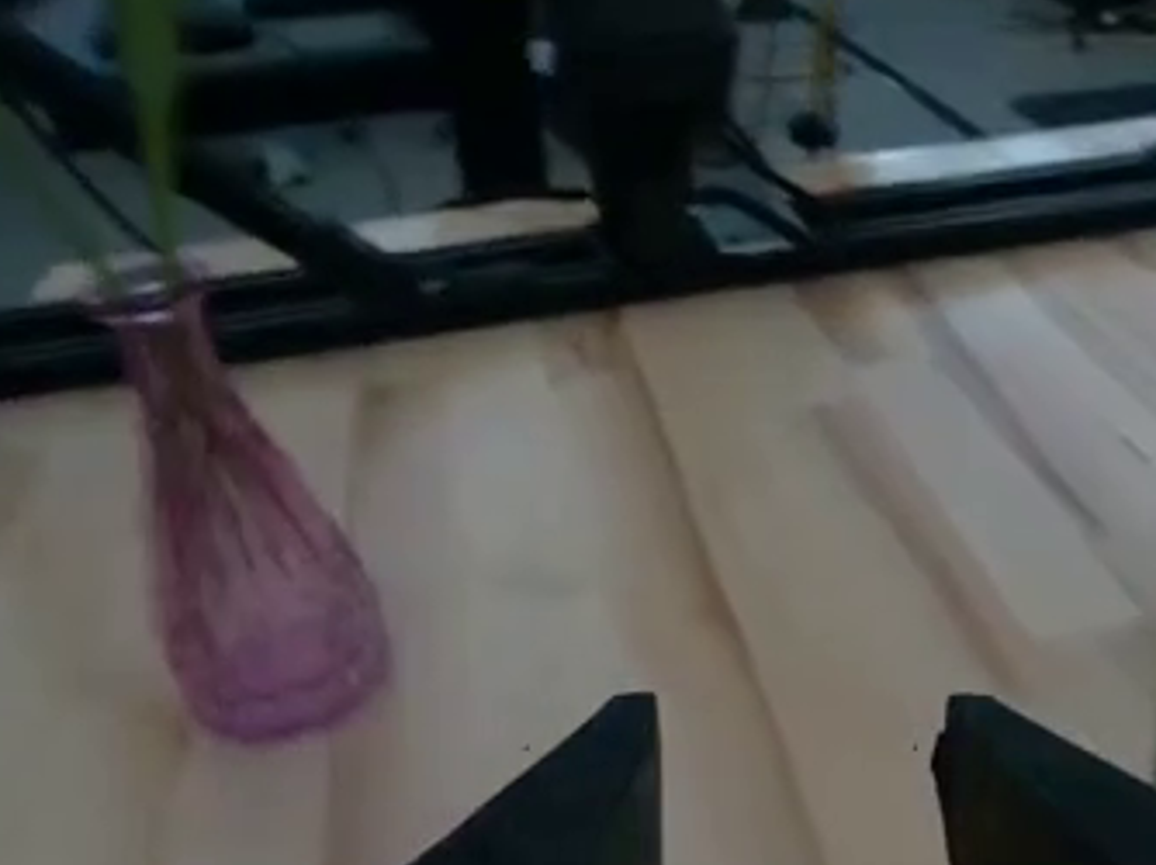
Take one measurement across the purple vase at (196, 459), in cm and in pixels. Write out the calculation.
True span ≈ 14.8 cm
Endpoints: (114, 273), (318, 732)
Span in the image = √((318 − 114)² + (732 − 273)²) = 502 px
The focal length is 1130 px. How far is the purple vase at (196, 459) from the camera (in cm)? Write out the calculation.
Distance = focal length × true span / span in the image = 1130 × 14.8 / 502 = 33.3 cm
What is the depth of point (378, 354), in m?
0.568
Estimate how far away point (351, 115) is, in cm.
86.4
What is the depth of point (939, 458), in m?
0.463
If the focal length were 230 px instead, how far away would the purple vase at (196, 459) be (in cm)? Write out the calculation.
Distance = focal length × true span / span in the image = 230 × 14.8 / 502 = 6.8 cm
